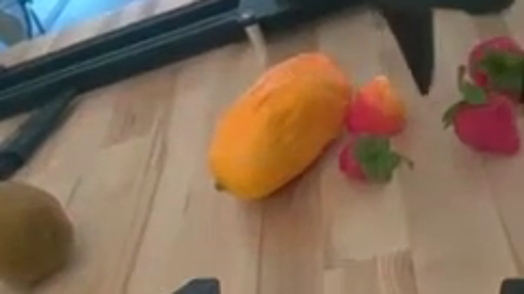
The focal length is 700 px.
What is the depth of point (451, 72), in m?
0.438
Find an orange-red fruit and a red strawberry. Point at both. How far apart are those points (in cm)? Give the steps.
Orange-red fruit: pixel (377, 115), depth: about 39.8 cm
Red strawberry: pixel (499, 52), depth: about 38.0 cm
Difference across the image: about 7.2 cm
Depth difference = 39.8 - 38.0 = 1.8 cm
Distance = sqrt(difference across the image^2 + depth difference^2) = sqrt(7.2^2 + 1.8^2) = 7.4 cm
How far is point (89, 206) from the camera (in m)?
0.463
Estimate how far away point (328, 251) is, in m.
0.349
